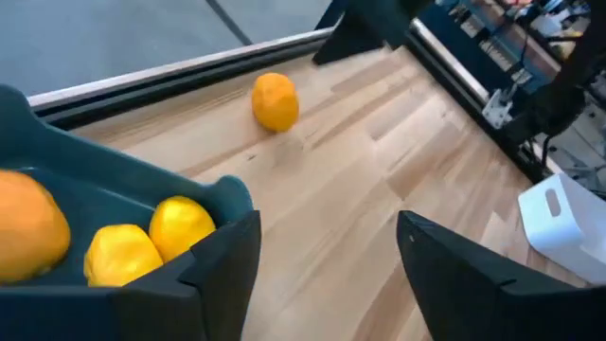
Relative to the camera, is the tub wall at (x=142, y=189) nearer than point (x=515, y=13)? yes
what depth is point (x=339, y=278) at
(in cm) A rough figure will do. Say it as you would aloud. thirty-three centimetres
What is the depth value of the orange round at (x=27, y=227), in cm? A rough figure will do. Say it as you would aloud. nineteen centimetres
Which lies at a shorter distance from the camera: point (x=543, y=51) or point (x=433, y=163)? point (x=433, y=163)
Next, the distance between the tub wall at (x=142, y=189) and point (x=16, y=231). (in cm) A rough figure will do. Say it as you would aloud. nine centimetres
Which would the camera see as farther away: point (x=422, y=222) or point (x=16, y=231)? point (x=16, y=231)
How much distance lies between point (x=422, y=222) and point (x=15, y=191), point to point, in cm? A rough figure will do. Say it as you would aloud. twenty-four centimetres
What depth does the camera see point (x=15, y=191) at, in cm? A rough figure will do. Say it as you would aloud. nineteen centimetres
